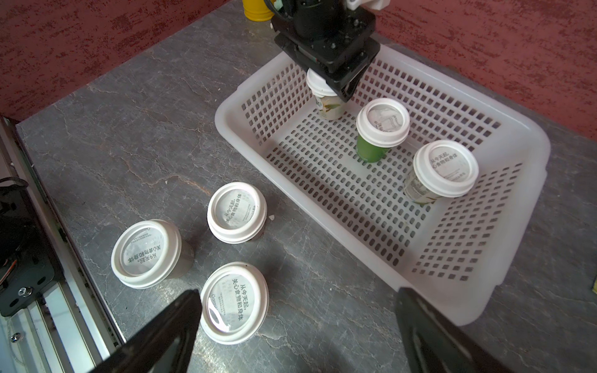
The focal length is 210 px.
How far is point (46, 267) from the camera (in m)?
0.297
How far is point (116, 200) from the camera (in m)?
0.346
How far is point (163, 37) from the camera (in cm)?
57.3
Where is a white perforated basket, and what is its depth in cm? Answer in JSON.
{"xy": [442, 249], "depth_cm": 25.5}
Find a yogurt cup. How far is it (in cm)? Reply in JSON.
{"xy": [444, 172], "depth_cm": 26.8}
